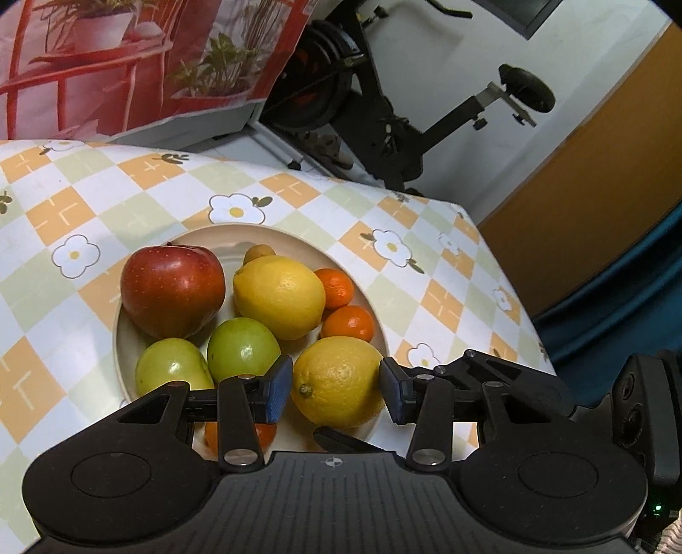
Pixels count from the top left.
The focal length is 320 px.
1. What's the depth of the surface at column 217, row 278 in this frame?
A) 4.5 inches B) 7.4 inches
B
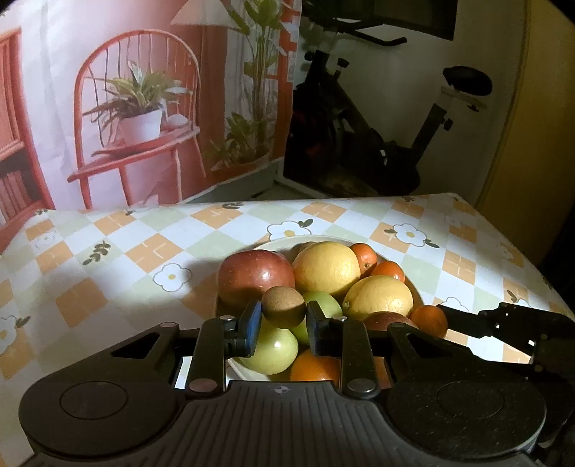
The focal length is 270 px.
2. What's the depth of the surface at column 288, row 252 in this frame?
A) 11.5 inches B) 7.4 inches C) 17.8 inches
A
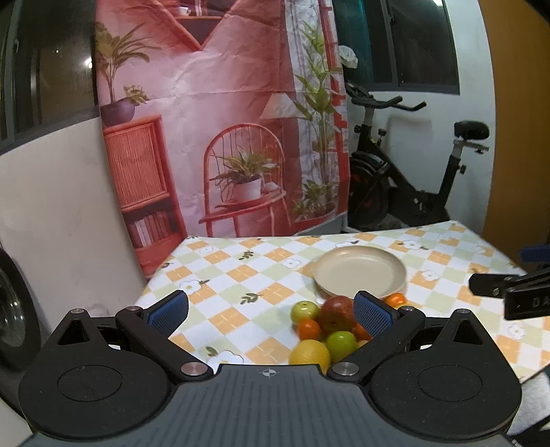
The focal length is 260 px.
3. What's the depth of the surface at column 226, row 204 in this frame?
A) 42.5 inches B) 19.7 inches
A
